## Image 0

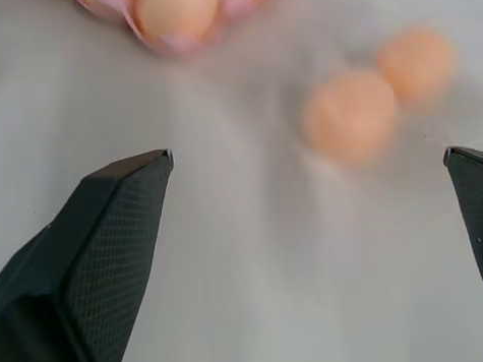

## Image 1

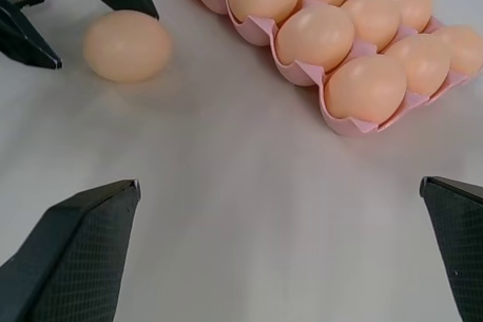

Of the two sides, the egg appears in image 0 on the right.
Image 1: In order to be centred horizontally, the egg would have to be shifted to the right.
